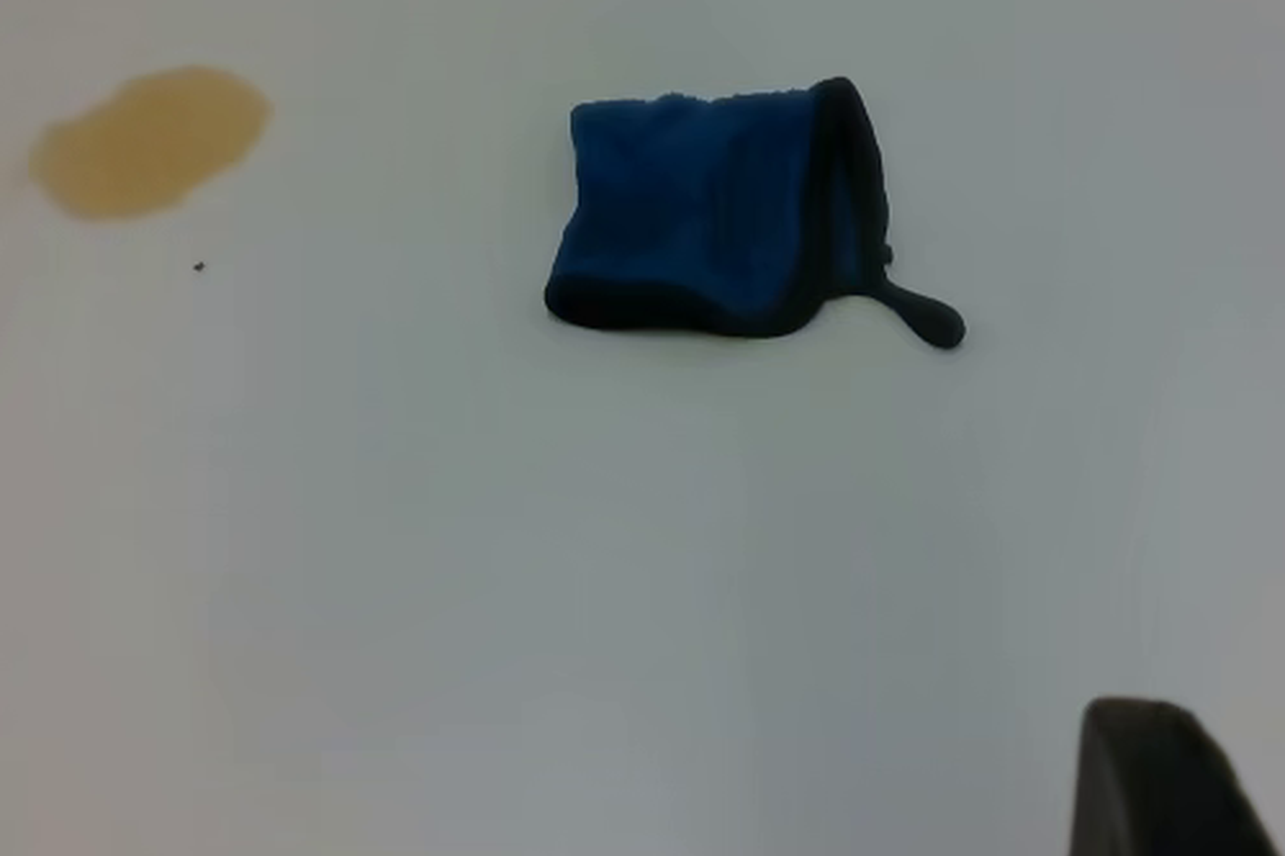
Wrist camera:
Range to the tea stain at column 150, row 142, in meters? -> About 0.619 m
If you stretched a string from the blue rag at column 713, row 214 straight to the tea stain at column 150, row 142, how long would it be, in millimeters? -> About 227 mm
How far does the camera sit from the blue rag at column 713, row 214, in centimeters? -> About 57.4 cm
